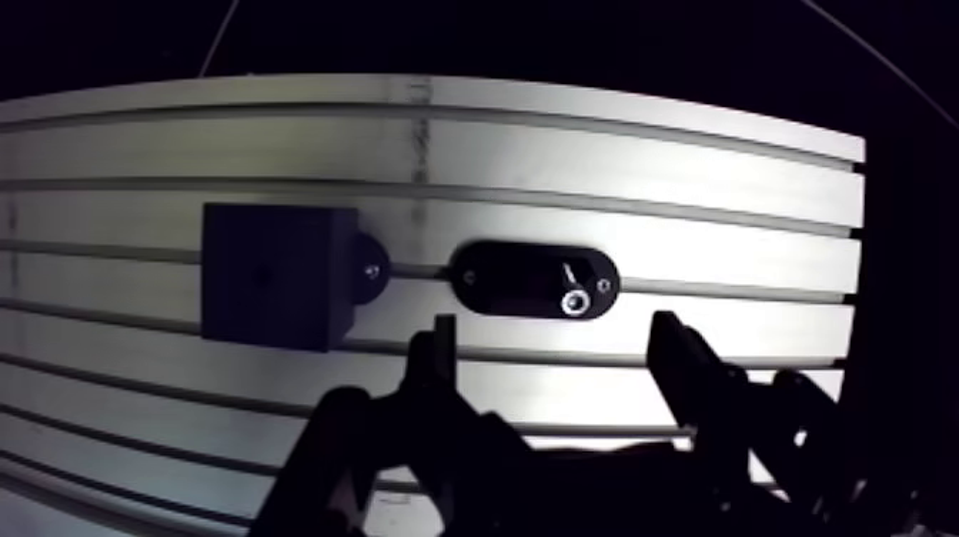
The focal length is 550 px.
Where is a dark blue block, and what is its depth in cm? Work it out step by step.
Pixel: (271, 273)
Endpoints: (276, 346), (287, 206)
Apparent size = √((287 − 276)² + (346 − 206)²) = 140 px
Real size ≈ 7.3 cm
Distance = focal length × real size / apparent size = 550 × 7.3 / 140 = 28.7 cm
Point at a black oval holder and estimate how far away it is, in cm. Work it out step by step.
Pixel: (535, 280)
Endpoints: (446, 274), (620, 285)
Apparent size = √((620 − 446)² + (285 − 274)²) = 174 px
Real size ≈ 10.7 cm
Distance = focal length × real size / apparent size = 550 × 10.7 / 174 = 33.8 cm
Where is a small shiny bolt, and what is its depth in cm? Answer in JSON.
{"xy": [574, 302], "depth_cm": 29.8}
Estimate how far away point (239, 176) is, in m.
0.337
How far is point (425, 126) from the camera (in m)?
0.332
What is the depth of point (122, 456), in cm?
36.1
